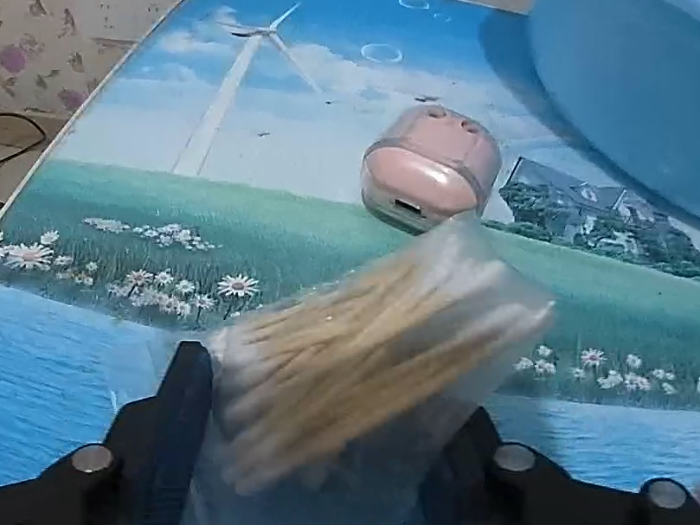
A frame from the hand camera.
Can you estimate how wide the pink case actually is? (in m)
0.040
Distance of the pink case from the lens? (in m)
0.157
